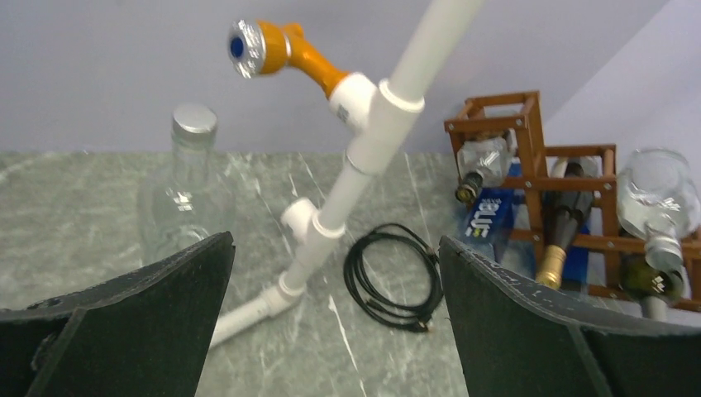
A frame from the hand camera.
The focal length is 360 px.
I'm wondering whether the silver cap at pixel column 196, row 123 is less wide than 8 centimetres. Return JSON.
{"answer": true}
